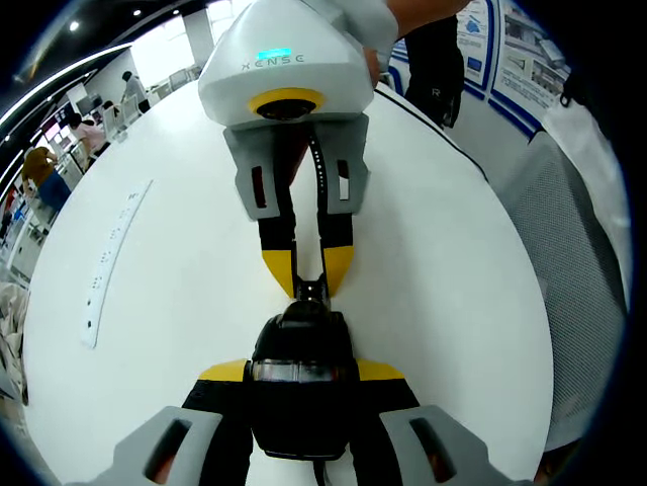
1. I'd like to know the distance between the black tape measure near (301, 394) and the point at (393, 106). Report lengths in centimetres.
about 56.3 centimetres
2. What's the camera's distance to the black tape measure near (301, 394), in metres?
about 0.066 metres
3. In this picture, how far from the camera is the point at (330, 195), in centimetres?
about 12.9 centimetres
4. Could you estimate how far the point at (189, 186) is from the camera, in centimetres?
about 26.3 centimetres
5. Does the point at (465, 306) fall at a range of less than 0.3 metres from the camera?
yes
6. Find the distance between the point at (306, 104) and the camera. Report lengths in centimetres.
about 6.4 centimetres
